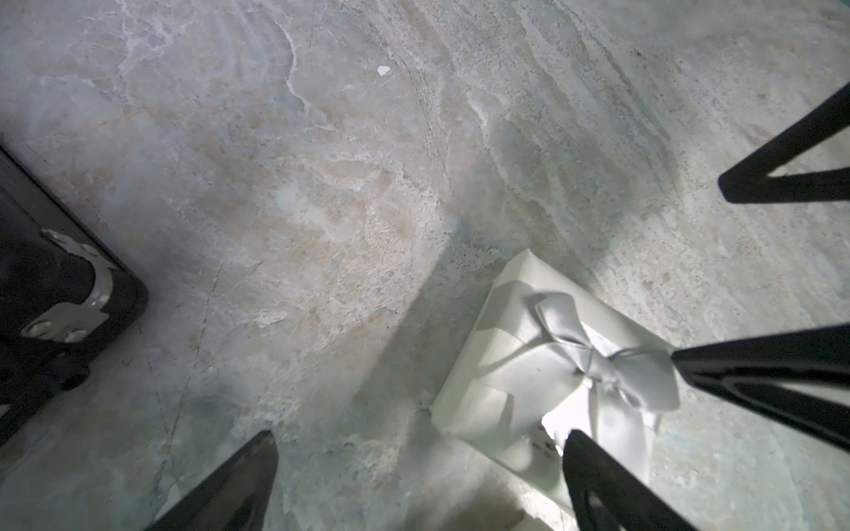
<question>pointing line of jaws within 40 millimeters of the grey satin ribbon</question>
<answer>Nope</answer>
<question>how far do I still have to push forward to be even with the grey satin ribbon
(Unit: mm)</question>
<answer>14 millimeters</answer>
